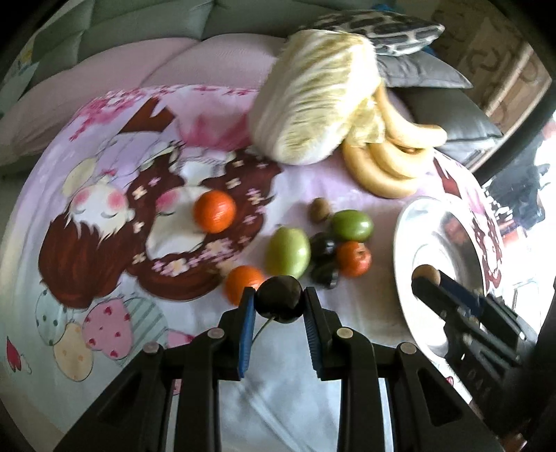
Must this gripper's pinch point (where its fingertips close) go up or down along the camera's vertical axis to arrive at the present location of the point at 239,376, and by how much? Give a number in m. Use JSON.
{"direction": "down", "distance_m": 0.017}

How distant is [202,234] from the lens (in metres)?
0.207

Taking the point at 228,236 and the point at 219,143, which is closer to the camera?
the point at 228,236

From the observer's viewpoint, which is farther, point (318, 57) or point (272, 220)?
point (272, 220)

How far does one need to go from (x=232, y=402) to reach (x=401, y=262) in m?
0.248

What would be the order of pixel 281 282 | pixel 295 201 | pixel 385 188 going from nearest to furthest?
pixel 281 282
pixel 295 201
pixel 385 188

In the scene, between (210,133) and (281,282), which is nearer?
(281,282)

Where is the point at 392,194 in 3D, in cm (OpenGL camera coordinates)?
(16.7, 6.5, -27.2)

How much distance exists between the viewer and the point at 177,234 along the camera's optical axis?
201 mm

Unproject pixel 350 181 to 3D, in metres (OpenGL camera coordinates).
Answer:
(0.098, 0.077, -0.268)

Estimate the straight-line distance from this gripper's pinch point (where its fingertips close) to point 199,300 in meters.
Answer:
0.089

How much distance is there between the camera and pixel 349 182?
267 mm

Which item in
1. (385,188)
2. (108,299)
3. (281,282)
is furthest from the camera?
(385,188)

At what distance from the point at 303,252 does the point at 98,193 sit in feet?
0.803

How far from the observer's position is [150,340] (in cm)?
15.4

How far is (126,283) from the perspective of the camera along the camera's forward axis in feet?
0.549

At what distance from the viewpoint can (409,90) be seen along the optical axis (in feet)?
1.432

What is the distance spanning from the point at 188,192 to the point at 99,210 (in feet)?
0.366

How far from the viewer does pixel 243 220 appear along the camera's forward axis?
22.1 centimetres

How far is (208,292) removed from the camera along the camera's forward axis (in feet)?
0.607

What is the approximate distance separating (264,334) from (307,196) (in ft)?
0.521

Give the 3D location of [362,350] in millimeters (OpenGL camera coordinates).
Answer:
(32, -42, -67)

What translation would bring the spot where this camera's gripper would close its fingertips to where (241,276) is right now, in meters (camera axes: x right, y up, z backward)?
(-0.029, 0.004, -0.040)

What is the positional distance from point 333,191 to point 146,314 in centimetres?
24.9

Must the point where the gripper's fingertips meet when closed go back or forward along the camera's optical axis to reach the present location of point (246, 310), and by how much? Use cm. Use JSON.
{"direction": "back", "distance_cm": 3.2}

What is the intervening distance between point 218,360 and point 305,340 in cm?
13.1

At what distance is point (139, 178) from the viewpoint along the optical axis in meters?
0.205
